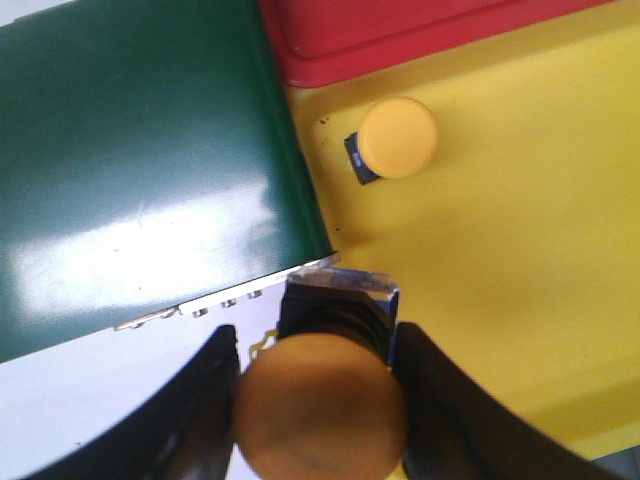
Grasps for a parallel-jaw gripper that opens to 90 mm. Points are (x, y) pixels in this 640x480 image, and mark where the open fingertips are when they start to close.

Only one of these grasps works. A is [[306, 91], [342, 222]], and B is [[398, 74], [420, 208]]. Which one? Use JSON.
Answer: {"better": "B", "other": "slips"}

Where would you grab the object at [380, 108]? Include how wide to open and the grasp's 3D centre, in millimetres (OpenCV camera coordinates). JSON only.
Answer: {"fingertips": [[351, 103], [426, 188]], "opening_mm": 60, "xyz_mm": [38, -44, 261]}

